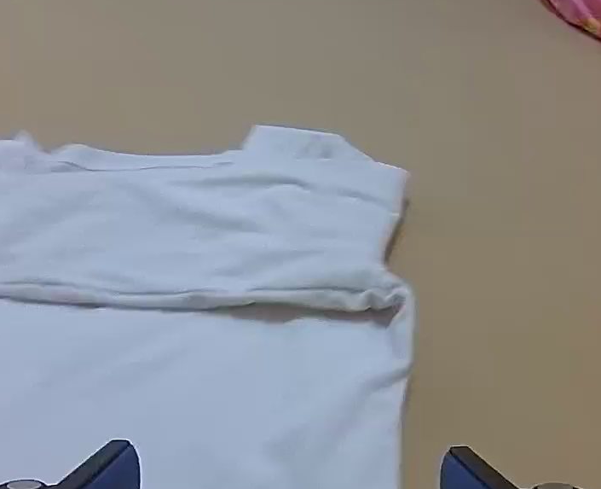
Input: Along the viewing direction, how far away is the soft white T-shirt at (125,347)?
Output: 37.4 centimetres
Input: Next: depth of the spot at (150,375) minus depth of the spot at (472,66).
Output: -48.8 centimetres
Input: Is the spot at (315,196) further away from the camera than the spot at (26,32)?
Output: no
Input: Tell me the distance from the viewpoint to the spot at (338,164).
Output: 54.5 centimetres
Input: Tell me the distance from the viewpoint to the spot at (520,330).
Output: 41.6 centimetres
